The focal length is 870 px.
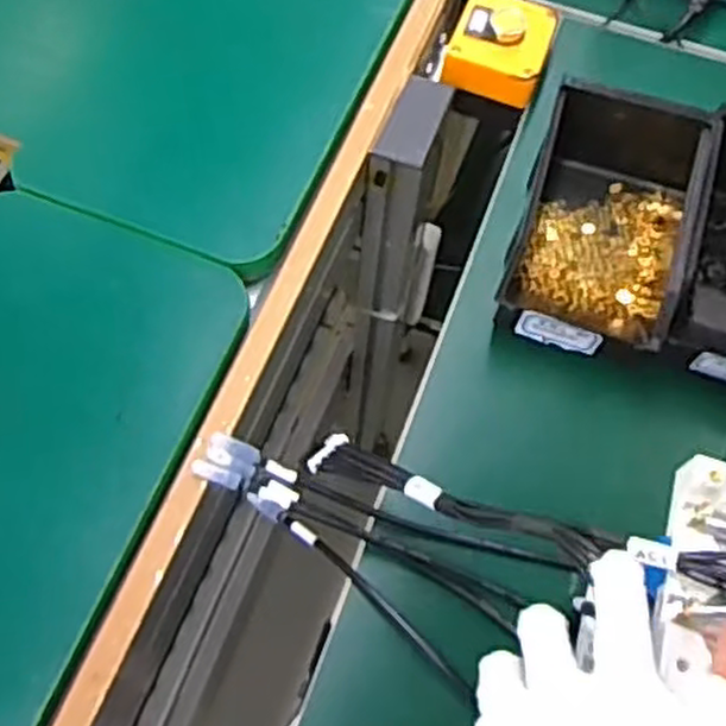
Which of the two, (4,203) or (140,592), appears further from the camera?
(4,203)

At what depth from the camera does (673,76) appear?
70.4 centimetres

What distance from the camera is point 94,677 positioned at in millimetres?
458

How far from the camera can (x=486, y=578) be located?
52.7cm

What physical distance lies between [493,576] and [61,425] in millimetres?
287

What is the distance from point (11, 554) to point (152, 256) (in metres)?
0.21

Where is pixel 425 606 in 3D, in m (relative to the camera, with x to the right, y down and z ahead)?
(0.035, 0.140, 0.523)

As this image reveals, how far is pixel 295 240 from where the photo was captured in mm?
584

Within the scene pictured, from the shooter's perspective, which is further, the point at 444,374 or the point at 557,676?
the point at 444,374

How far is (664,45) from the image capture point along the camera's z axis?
2.337 ft

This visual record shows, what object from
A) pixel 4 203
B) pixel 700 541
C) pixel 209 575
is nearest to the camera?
pixel 700 541

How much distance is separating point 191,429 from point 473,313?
0.21 metres

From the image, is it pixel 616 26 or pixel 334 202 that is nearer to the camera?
pixel 334 202

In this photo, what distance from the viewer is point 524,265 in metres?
0.61

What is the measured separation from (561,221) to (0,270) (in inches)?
15.45

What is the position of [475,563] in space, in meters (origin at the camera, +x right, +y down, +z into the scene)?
(0.065, 0.117, 0.531)

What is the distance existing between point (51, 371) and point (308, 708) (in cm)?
26.3

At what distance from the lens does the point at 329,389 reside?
0.91 metres

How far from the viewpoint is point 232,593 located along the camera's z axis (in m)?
0.83

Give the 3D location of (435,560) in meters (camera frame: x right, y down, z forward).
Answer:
(0.041, 0.115, 0.530)

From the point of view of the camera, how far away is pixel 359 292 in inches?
32.06

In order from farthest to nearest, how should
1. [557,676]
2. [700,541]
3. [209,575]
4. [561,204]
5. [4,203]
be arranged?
1. [209,575]
2. [561,204]
3. [4,203]
4. [700,541]
5. [557,676]

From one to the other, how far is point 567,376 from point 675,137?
19.9 cm
